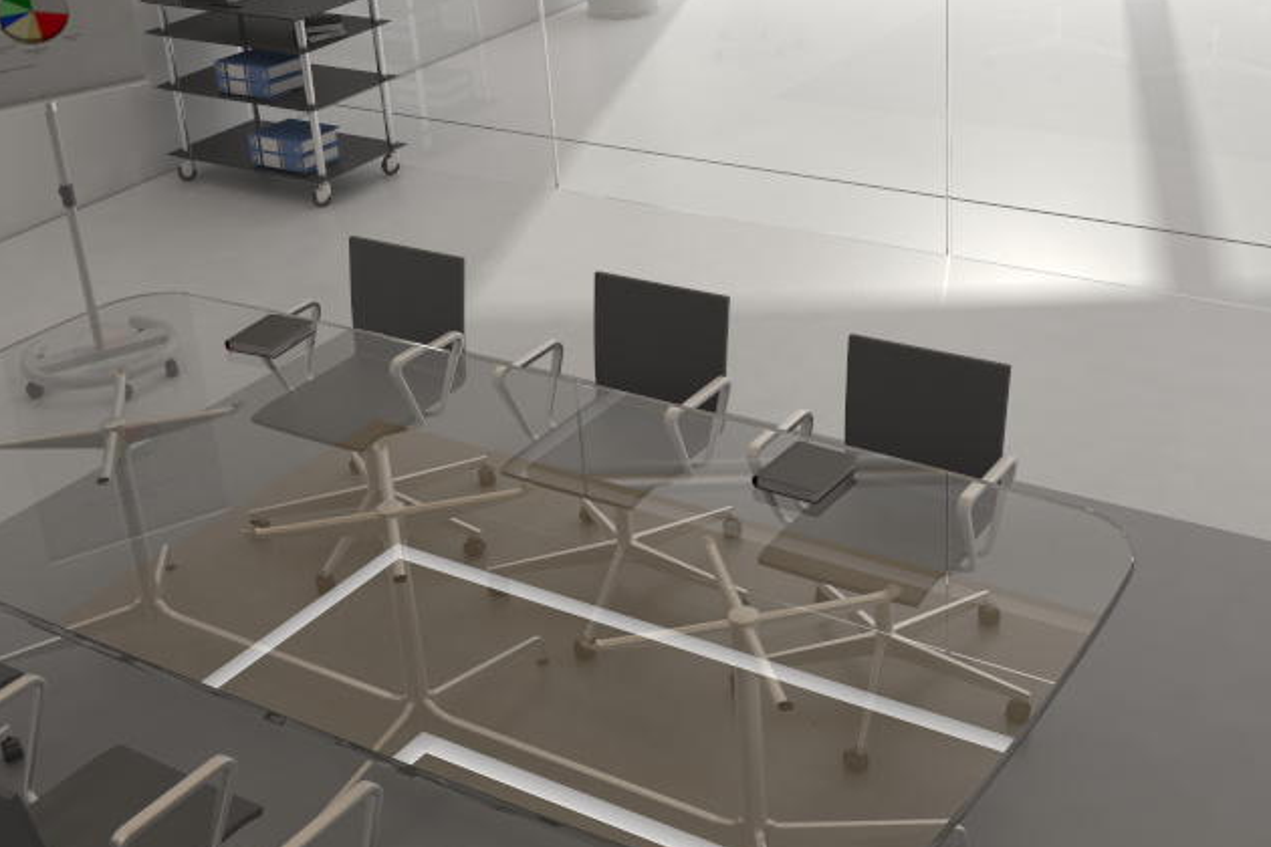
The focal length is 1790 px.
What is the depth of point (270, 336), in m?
4.75
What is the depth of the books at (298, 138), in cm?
798.0
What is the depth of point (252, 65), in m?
7.90
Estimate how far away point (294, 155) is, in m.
7.97
